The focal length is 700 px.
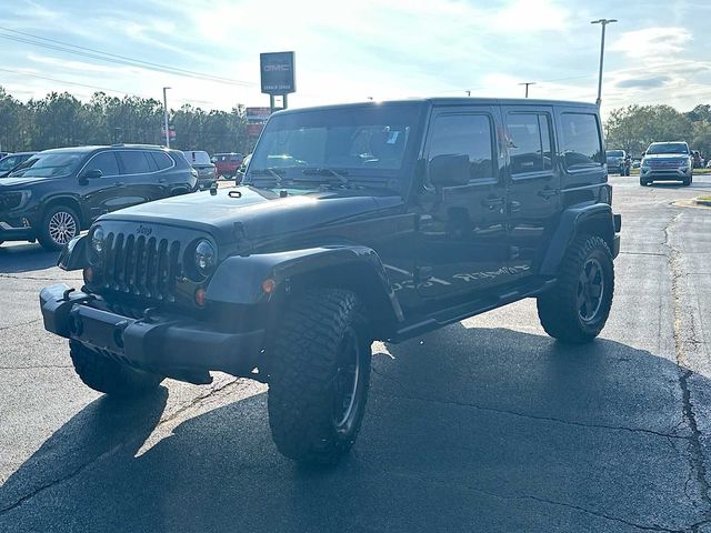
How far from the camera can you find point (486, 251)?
523cm

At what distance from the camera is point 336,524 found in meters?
3.21

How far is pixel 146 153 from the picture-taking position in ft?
44.3

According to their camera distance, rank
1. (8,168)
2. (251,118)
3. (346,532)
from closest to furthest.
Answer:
(346,532), (8,168), (251,118)

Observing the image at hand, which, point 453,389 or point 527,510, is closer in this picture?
point 527,510

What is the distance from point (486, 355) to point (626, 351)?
123 centimetres

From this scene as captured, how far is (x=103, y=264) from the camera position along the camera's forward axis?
4141 millimetres

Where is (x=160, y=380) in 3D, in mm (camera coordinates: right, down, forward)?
(-1401, 818, 5043)

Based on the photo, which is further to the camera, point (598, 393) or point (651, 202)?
point (651, 202)

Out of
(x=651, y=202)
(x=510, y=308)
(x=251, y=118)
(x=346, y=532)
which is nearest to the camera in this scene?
(x=346, y=532)

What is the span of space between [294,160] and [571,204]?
260cm

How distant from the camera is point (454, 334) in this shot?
6637 mm

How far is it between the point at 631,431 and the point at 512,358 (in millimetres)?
1636

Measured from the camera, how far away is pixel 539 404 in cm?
476

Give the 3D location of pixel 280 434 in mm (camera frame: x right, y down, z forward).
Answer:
(-382, 857, 3574)

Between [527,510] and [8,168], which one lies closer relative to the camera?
[527,510]

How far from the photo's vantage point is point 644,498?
11.3 ft

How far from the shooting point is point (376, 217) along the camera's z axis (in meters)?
4.31

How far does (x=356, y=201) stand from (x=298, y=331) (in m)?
1.06

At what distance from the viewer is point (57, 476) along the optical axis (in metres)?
3.70

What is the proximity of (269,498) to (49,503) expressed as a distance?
1.06 m

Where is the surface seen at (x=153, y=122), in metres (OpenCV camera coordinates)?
(-19.87, -14.17, 69.12)

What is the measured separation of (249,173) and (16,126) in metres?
57.3
